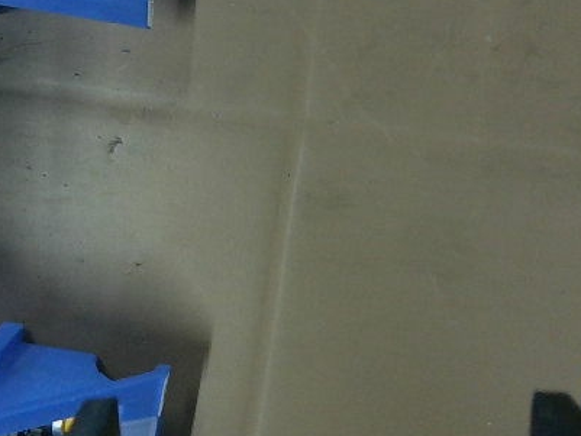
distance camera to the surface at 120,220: 44 centimeters
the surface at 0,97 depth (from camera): 41 centimeters
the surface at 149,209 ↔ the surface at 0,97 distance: 12 centimeters
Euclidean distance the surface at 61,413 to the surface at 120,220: 13 centimeters
